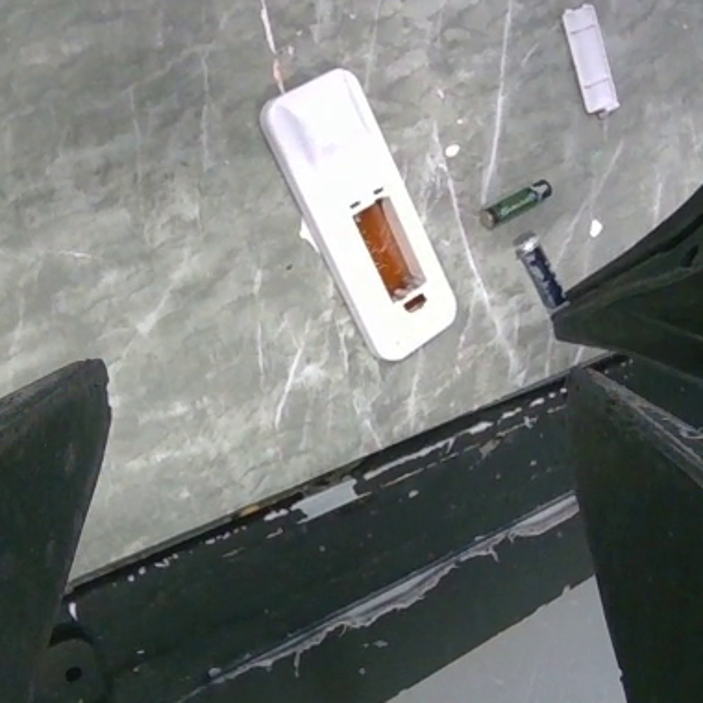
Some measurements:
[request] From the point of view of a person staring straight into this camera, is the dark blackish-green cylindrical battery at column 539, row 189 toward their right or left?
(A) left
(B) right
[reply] (A)
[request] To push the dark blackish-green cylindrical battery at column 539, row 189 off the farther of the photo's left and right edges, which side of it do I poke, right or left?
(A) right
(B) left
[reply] (A)
